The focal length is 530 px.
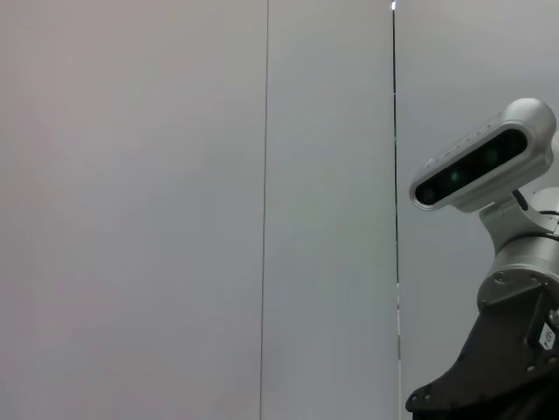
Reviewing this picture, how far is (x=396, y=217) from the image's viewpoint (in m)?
0.999

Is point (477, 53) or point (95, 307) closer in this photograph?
point (95, 307)

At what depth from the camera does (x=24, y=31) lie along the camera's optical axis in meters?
0.457

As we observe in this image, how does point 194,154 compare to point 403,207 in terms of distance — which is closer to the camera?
point 194,154

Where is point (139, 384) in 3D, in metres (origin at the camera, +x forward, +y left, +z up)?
(0.512, 0.128, -0.164)

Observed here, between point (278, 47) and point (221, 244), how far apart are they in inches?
11.87

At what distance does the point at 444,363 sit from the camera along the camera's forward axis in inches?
36.09

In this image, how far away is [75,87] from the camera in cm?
49.0

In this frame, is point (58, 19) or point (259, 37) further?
point (259, 37)

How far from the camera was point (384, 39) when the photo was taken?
1.019m

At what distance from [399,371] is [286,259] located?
0.386 metres

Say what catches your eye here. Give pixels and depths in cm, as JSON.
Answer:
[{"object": "grey panelled wall", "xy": [175, 211], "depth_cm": 56.6}]

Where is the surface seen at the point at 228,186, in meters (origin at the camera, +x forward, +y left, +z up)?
(0.633, 0.054, 0.030)

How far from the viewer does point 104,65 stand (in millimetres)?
515

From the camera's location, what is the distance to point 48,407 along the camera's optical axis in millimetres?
443

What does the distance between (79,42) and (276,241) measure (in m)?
0.334

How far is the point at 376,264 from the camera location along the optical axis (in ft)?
3.011

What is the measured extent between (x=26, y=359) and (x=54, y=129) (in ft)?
0.639
